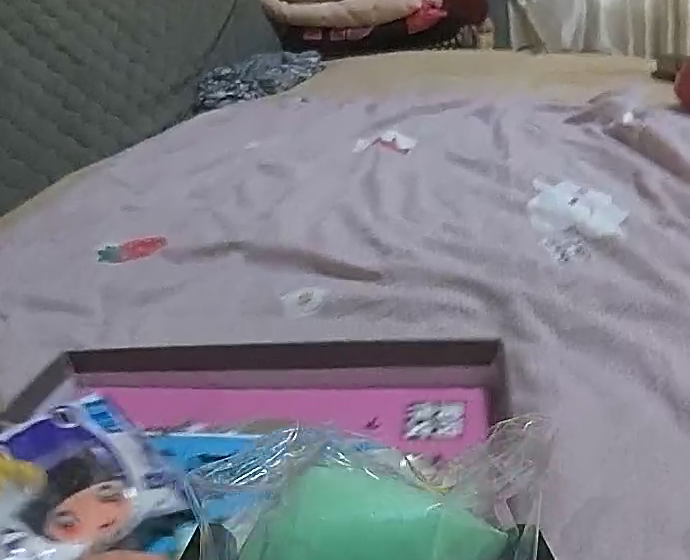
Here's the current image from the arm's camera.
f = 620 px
Input: What depth would a depth sensor at the camera report for pixel (x=97, y=125)? Tell me briefly.
Output: Its depth is about 1073 mm.
Input: quick check: pixel (x=491, y=93) or pixel (x=225, y=459) closer to cam? Tell me briefly.
Output: Looks like pixel (x=225, y=459).
Input: Can you estimate how far pixel (x=225, y=459) is from pixel (x=652, y=414)? Tell me briefly.
Output: It comes to 231 mm.
Input: When you look at this photo, can you tell me which of the two, pixel (x=126, y=42) or pixel (x=652, y=414), is positioned farther away from the camera that took it? Tell me briefly.
Output: Pixel (x=126, y=42), it's more distant.
Input: What depth would a depth sensor at the camera report for pixel (x=35, y=315)? Tell me briefly.
Output: Roughly 508 mm.
Input: What distance separates pixel (x=44, y=81) from the camera? Tell me briefly.
Output: Roughly 950 mm.
